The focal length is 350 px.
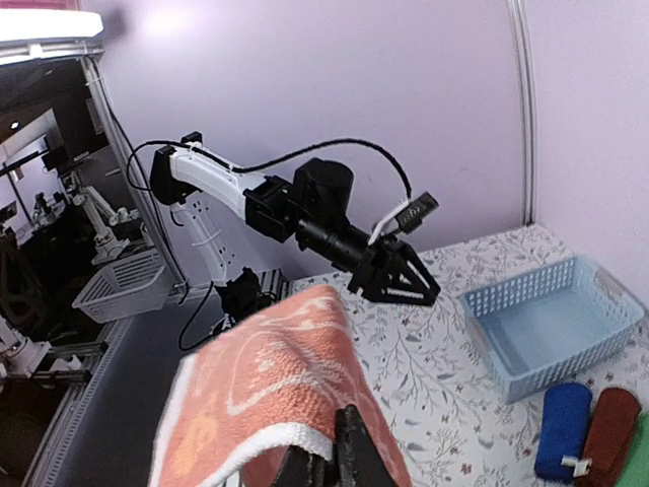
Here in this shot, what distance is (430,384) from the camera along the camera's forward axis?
52.6 cm

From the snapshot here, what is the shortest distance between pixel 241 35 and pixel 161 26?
19.7 cm

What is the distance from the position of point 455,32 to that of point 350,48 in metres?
0.249

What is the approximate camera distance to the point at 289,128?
30.13 inches

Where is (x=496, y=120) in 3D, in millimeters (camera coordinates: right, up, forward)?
(423, 301, 754)

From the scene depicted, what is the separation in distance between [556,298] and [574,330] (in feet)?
0.299

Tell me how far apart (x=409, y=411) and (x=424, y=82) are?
0.675m

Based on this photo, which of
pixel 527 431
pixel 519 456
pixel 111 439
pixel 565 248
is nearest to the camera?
pixel 519 456

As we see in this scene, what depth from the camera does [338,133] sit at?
0.774m

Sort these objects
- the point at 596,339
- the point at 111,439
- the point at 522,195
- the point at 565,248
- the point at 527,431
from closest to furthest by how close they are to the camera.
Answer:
the point at 527,431 → the point at 596,339 → the point at 111,439 → the point at 565,248 → the point at 522,195

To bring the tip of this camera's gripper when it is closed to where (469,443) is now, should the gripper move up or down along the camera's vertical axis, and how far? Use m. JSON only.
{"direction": "down", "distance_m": 0.241}

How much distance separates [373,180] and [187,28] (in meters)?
0.575

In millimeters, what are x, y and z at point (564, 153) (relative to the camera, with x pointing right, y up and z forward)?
(545, 200, 646)

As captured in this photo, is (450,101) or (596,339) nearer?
(596,339)

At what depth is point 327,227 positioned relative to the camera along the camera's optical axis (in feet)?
1.438

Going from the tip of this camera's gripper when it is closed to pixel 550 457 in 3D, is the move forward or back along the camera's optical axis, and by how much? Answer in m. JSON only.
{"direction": "forward", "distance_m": 0.218}

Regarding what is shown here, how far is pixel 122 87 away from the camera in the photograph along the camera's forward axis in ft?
2.259

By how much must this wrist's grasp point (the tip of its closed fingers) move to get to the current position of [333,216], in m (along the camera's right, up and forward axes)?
(0.007, 0.083, 0.332)

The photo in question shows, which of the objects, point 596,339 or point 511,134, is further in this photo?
point 511,134

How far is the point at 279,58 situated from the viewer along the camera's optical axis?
0.682m

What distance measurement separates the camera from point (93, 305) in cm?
87.5

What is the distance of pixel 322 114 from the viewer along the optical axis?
75.0 centimetres

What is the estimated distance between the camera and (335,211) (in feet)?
1.375

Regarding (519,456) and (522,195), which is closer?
(519,456)

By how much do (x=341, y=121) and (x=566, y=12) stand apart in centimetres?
55.9

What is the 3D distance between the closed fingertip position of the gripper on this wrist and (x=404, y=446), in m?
0.444

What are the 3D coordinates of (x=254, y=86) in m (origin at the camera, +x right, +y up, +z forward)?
(-0.162, 0.346, 0.712)
